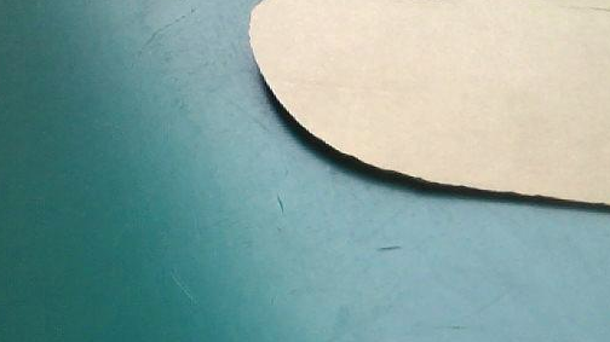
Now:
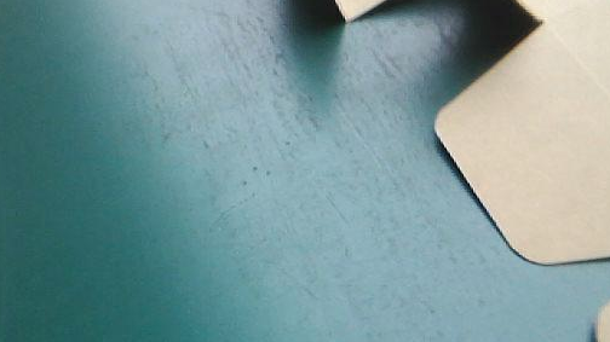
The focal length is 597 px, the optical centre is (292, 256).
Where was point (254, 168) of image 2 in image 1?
out of view
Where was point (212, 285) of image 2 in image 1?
[142, 120]
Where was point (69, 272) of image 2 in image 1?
out of view
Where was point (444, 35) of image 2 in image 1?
out of view
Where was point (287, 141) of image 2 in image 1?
out of view
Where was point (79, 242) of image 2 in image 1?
out of view
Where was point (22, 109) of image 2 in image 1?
out of view
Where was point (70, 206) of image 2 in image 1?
out of view
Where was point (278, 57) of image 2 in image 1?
out of view
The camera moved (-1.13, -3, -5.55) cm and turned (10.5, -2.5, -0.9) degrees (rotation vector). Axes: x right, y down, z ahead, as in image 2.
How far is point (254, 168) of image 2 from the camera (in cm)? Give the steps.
Match in image 1: out of view, so can't triangulate
Estimated depth: about 40.1 cm
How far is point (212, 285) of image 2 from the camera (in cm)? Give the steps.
Match in image 1: (142, 120)
Lens distortion: small
Corrected for the turn = (142, 120) rotated by (-10.5, 2.5, 0.9) degrees = (174, 230)
Parallax in y = 230 - 285 = -55 px
Pixels from centre = 230 - 256 = -26 px
Depth = (focal length * move down - pixels from centre * move ahead) / parallax = (597 * (-3) - (-26) * (-5.55)) / (-55) = (-1791 - 144.3) / (-55) = -1935.3 / (-55) = 35.2 cm
